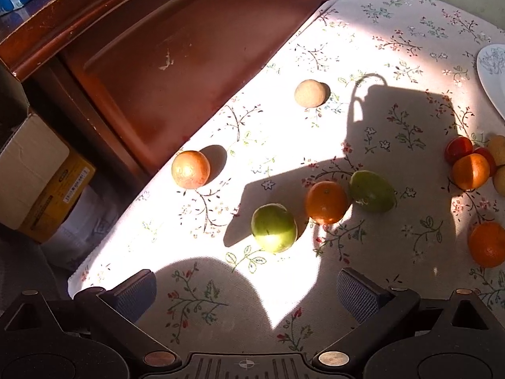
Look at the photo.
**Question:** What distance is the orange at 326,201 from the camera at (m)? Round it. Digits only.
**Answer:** 0.19

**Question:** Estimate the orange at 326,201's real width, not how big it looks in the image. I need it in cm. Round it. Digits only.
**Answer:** 3

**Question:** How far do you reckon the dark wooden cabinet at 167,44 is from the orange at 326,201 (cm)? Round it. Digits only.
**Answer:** 17

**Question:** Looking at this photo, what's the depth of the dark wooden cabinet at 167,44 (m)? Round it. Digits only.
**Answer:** 0.20

